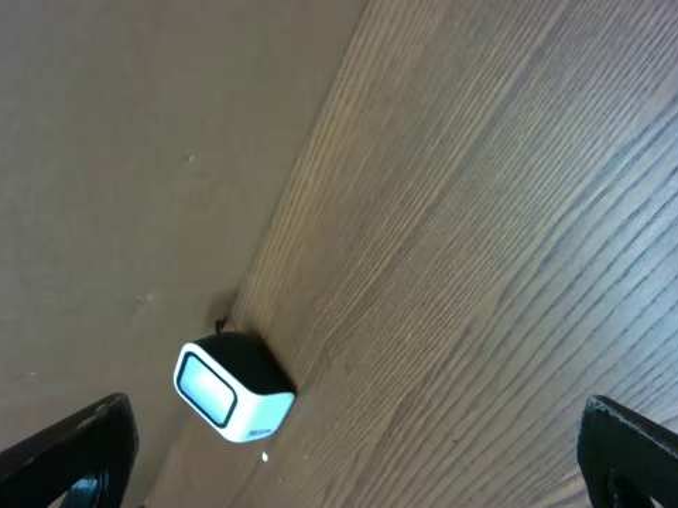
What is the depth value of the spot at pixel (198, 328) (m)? 0.624m
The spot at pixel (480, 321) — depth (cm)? 34.9cm
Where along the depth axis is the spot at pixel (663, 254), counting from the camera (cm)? 25.7cm
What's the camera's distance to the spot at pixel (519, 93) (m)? 0.312m
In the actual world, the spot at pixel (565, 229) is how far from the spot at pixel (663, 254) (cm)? 5.7cm
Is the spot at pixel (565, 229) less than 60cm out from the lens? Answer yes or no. yes
